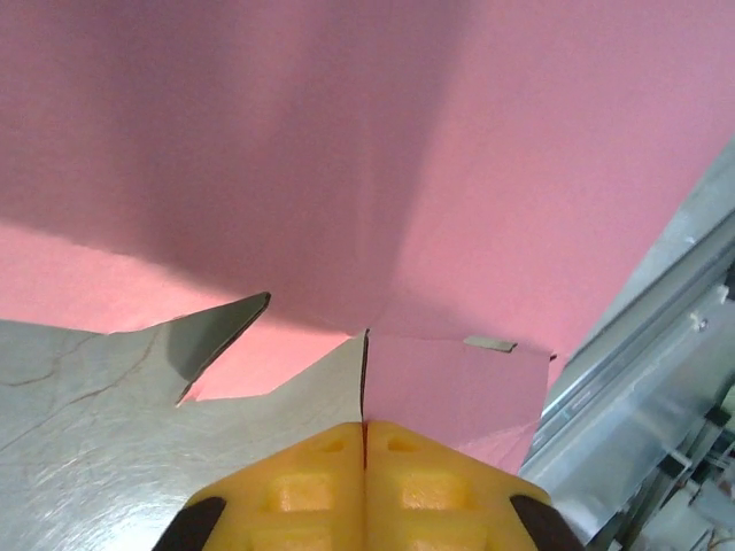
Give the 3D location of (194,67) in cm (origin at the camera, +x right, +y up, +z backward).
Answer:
(-2.3, 2.9, -6.1)

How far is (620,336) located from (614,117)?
156mm

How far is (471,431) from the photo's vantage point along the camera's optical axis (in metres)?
0.14

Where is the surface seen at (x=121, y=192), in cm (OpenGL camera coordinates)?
(-3.4, 1.2, -6.4)

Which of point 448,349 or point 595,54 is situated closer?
point 595,54

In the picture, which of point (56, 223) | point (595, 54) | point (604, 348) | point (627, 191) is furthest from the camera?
point (604, 348)

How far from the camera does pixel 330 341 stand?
107mm

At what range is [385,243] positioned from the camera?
3.89 inches

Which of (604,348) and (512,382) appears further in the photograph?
(604,348)

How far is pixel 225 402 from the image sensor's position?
9.9 centimetres

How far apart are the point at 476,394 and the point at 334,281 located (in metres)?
0.07

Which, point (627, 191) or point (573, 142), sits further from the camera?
point (627, 191)

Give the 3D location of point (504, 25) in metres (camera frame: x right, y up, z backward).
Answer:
(0.028, 0.048, -0.086)

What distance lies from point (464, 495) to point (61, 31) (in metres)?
0.08

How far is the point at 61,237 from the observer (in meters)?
0.06

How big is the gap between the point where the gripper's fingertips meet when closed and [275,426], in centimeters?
3.0

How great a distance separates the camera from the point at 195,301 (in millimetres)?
80

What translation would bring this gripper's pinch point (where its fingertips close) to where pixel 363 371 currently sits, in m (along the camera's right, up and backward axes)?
(0.000, 0.011, -0.023)

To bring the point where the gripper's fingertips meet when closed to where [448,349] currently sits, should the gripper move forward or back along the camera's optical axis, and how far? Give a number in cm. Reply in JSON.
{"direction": "forward", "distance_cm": 4.3}

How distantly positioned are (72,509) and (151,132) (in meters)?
0.08

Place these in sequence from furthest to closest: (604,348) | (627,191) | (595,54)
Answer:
1. (604,348)
2. (627,191)
3. (595,54)

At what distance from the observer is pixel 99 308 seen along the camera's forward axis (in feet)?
0.23

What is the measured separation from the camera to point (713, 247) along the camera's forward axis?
0.26 m

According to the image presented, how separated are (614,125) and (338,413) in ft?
0.37

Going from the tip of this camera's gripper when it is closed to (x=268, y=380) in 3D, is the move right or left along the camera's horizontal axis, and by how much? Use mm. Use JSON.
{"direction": "left", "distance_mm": 22}

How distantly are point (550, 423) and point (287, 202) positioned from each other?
22.2cm

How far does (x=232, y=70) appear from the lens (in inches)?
2.52
